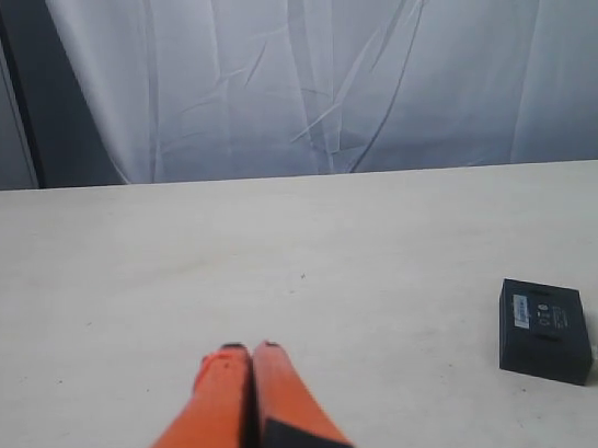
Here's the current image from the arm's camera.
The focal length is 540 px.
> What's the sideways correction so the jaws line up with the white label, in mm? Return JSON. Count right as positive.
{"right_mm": 202}
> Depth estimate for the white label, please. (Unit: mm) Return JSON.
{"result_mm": 404}
